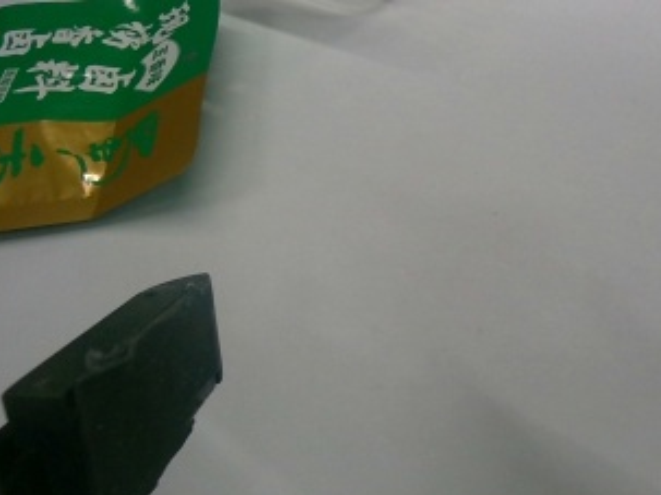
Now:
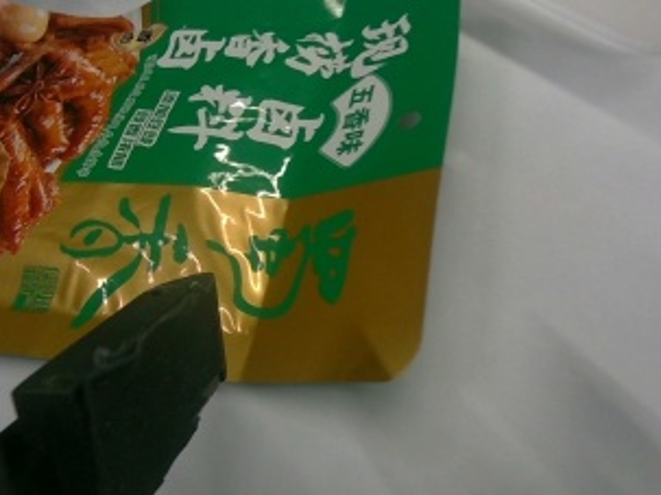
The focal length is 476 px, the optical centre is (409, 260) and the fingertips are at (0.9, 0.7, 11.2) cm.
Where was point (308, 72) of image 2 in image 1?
[121, 47]
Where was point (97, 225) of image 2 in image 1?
out of view
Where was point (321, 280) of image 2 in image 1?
[140, 150]
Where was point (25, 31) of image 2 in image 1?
out of view
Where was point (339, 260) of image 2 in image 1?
[150, 137]
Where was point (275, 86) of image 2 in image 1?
[96, 56]
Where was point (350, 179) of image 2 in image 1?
[154, 96]
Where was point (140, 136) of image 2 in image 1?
out of view
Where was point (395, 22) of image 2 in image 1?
[180, 7]
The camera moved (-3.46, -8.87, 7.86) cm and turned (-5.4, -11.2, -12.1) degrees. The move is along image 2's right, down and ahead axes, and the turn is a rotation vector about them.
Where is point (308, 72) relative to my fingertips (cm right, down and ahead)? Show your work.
Match in image 1: (121, 47)
Lens distortion: small
With the camera's turn undone = (121, 47) rotated by (5.4, 11.2, 12.1) degrees = (276, -34)
Parallax in y = -34 - 72 = -106 px
Pixels from centre = -34 - 260 = -294 px
Depth = (focal length · move down - pixels from centre · move ahead) / parallax = (476 · (-8.87) - (-294) · 7.86) / (-106) = (-4222.12 - (-2310.84)) / (-106) = -1911.28 / (-106) = 18.0 cm
Right of the camera = (x - centre x) · depth / focal length = (308 - 409) · 18.0 / 476 = -3.8 cm
Down from the camera = (y - centre y) · depth / focal length = (72 - 260) · 18.0 / 476 = -7.1 cm
Offset = (right, down, depth) - fingertips = (-3.8, -7.1, 18.0) - (0.9, 0.7, 11.2) = (-4.7, -7.8, 6.8) cm
Would the fingertips close on that exact spot? no
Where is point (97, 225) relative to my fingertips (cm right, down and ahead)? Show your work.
Match in image 1: out of view, so can't triangulate
Estimated depth ≈ 15.1 cm
Right of the camera = (x - centre x) · depth / focal length = (97 - 409) · 15.1 / 476 = -9.9 cm
Down from the camera = (y - centre y) · depth / focal length = (225 - 260) · 15.1 / 476 = -1.1 cm
Offset = (right, down, depth) - fingertips = (-9.9, -1.1, 15.1) - (0.9, 0.7, 11.2) = (-10.8, -1.8, 3.9) cm
Would the fingertips close on that exact spot? no
